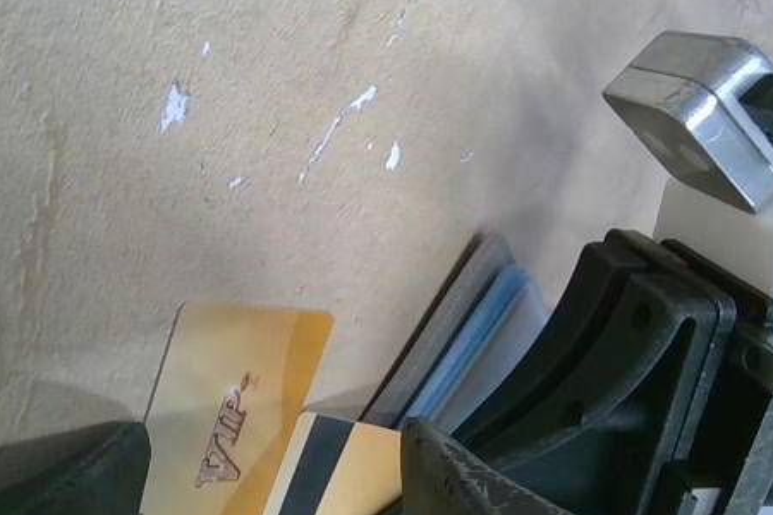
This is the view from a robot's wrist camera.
<question>How far is it, along the gripper's heading, from the fingertips to the orange-gold card @ (239, 364)?
Options: 2.3 cm | 3.4 cm</question>
<answer>2.3 cm</answer>
<question>how far left or right do the fingers have to go to be in line with the orange-gold card @ (239, 364)
In centimetres, please.</question>
<answer>left by 0.8 cm</answer>
